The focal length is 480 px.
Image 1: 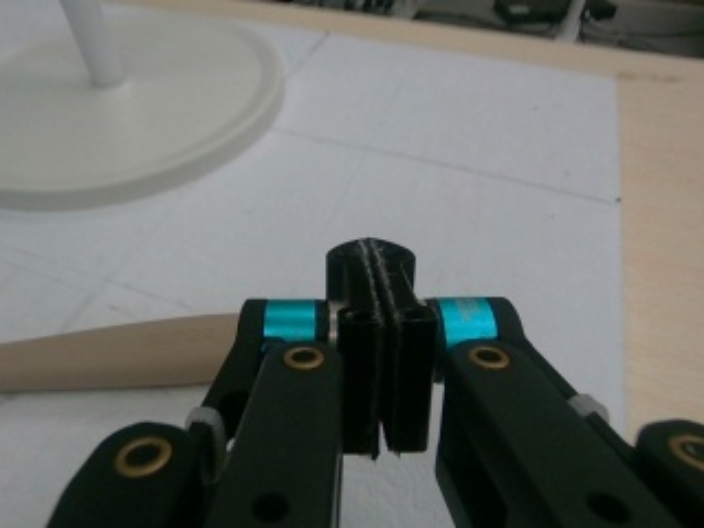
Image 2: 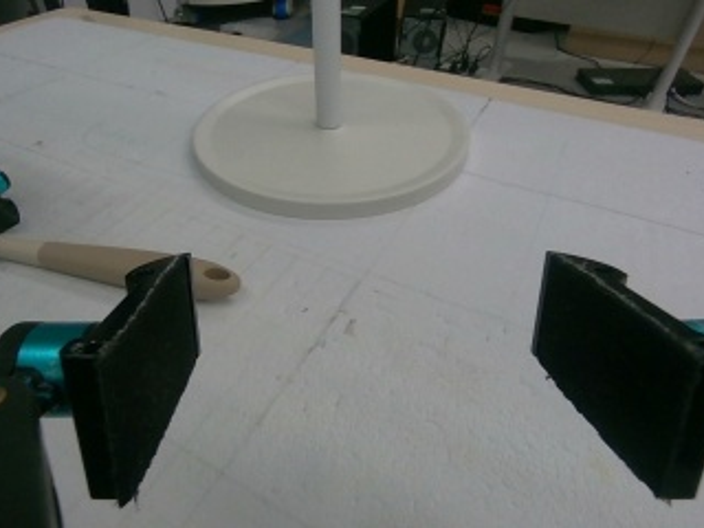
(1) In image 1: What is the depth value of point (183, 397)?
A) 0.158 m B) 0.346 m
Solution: A)
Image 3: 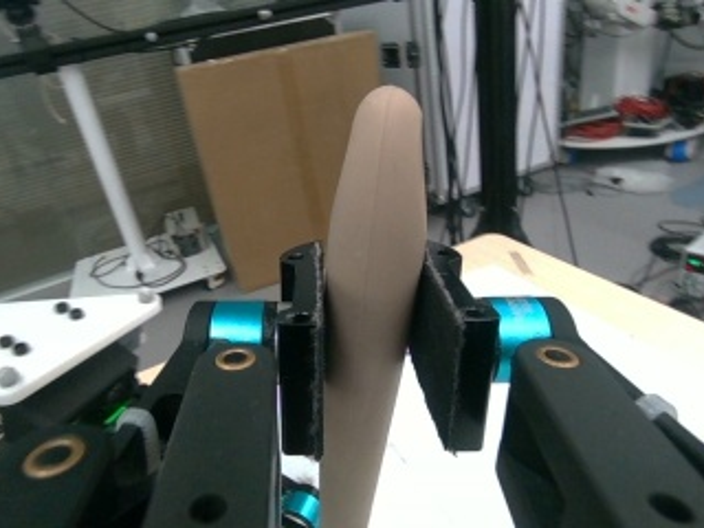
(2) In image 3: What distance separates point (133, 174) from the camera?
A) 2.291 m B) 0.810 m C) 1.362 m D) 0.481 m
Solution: A)
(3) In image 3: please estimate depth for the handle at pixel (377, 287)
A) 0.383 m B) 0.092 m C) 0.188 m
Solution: B)
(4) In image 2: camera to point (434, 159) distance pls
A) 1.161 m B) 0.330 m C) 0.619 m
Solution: B)
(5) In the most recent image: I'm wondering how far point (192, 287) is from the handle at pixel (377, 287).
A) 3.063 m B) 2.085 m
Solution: B)
